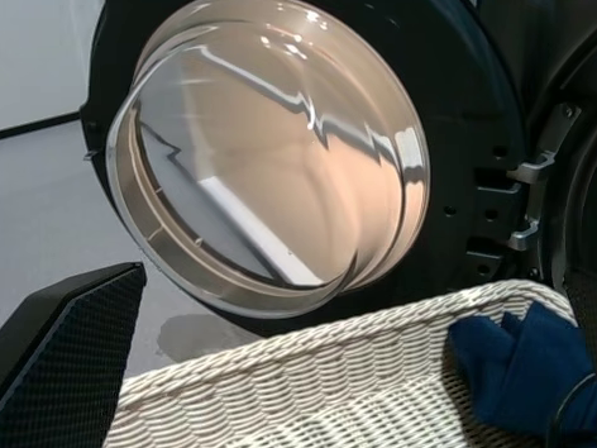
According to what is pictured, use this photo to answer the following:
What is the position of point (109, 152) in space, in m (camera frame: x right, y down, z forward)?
(-0.155, -0.058, 0.406)

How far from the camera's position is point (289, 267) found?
41.2 centimetres

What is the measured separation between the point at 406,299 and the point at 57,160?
4.057 feet

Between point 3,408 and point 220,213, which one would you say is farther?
point 220,213

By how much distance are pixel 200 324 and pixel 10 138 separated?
3.616ft

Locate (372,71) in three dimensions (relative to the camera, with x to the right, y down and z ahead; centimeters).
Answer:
(5.1, -10.5, 34.4)

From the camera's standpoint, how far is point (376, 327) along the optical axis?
319mm

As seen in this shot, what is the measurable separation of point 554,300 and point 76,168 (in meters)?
1.253

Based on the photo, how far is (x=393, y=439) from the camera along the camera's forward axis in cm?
31.7

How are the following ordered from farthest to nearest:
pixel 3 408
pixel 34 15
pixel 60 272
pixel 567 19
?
1. pixel 34 15
2. pixel 60 272
3. pixel 567 19
4. pixel 3 408

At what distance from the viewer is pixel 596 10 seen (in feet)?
0.998

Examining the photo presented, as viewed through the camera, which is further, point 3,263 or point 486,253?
point 3,263

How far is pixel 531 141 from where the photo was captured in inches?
14.75

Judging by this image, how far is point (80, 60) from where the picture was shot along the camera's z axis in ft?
5.426

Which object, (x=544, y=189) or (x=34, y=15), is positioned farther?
(x=34, y=15)

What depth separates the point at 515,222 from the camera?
37.6 centimetres

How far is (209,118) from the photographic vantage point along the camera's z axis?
0.375 metres

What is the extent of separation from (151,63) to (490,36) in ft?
0.804

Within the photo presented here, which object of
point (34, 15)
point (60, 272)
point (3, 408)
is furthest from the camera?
point (34, 15)

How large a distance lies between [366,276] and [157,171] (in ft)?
0.647

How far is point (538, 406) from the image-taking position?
12.31 inches

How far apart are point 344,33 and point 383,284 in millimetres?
216

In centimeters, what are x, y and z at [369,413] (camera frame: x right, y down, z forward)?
(4.8, 12.7, 32.9)
